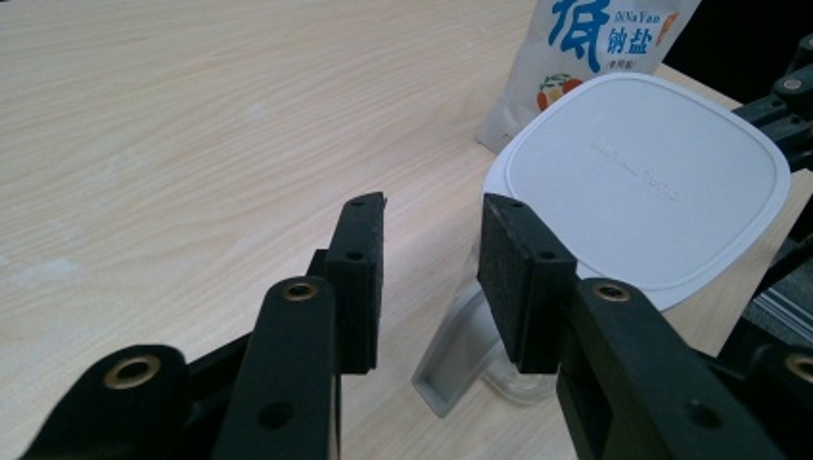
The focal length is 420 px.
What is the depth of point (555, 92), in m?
0.275
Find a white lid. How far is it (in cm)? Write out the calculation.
Position in the image: (652, 179)
Opposite edges: (557, 104), (734, 260)
Size in the image = sqrt((734 - 557)^2 + (260 - 104)^2) = 236 px
True size: about 7.4 cm
Depth = focal length * true size / size in the image = 420 * 7.4 / 236 = 13.2 cm
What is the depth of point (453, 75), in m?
0.401
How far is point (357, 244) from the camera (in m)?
0.087
